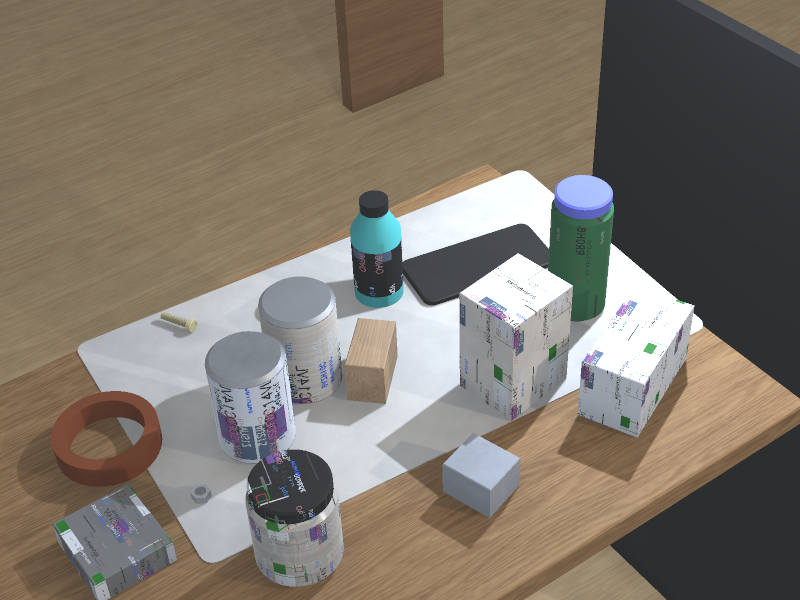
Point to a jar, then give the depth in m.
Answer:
[294, 517], 1.057 m

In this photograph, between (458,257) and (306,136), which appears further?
(306,136)

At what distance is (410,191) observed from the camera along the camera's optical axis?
286.1cm

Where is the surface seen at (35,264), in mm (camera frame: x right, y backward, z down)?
(-765, -2717, -74)

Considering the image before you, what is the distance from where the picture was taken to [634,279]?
140.6 cm

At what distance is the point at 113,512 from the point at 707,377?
59.0 centimetres

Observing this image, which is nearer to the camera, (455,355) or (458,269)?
(455,355)

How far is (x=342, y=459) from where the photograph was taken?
122.8cm

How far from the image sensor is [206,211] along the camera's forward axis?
2833 mm

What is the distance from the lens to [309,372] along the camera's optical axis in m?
1.251

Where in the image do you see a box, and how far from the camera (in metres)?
[114, 542], 1.130 metres

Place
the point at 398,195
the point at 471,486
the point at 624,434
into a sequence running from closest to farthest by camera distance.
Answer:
1. the point at 471,486
2. the point at 624,434
3. the point at 398,195

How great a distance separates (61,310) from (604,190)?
1600 mm

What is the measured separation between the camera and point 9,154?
3023mm

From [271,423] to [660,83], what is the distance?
664 mm

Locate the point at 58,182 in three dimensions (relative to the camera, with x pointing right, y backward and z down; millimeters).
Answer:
(-774, -2933, -266)

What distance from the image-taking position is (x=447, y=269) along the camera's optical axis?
4.650ft

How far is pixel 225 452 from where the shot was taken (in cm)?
123.1

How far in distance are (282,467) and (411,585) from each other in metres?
0.154
